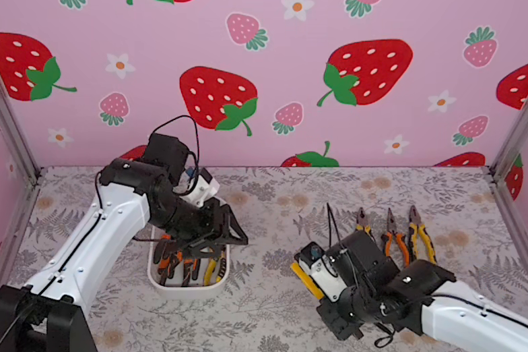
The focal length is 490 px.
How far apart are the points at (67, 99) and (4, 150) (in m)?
0.218
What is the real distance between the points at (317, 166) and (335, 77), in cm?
25.1
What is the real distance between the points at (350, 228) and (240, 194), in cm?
27.1
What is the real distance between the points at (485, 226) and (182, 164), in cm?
76.1
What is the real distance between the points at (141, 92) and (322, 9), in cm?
42.7
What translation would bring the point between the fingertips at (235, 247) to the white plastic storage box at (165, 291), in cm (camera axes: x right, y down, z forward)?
-14.0, 9.5, 13.0
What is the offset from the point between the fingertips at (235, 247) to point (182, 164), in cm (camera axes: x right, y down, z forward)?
-8.0, -13.3, -9.6
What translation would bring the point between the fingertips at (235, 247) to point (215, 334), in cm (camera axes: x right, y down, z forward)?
-4.0, 17.5, 11.5
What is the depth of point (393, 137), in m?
1.206
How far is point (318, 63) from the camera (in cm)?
104.1
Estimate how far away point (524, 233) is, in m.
1.169
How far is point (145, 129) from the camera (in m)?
1.179
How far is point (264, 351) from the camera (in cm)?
93.3
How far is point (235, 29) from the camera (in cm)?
99.6
